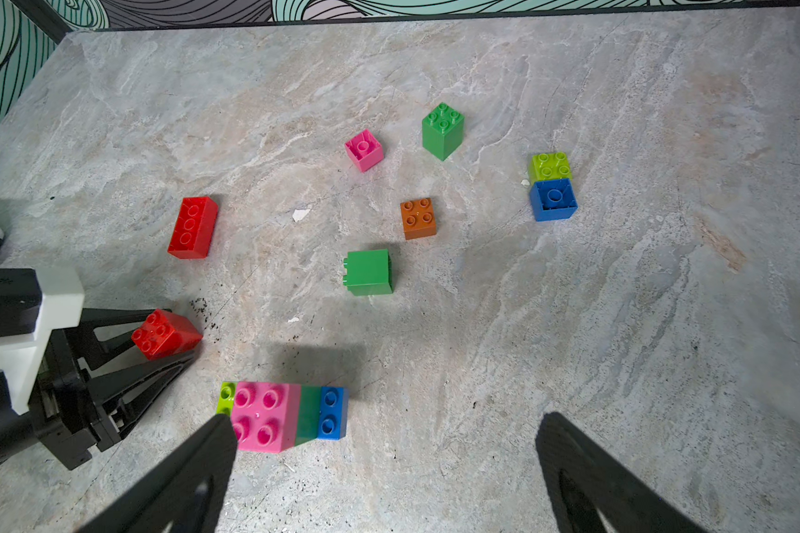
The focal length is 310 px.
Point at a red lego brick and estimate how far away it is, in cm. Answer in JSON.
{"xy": [194, 226], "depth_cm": 34.0}
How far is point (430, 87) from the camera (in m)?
0.410
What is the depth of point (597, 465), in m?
0.072
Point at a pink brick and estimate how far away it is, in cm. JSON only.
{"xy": [265, 403], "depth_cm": 16.8}
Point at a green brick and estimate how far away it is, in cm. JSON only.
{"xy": [442, 124], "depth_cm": 33.0}
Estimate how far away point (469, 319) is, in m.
0.290
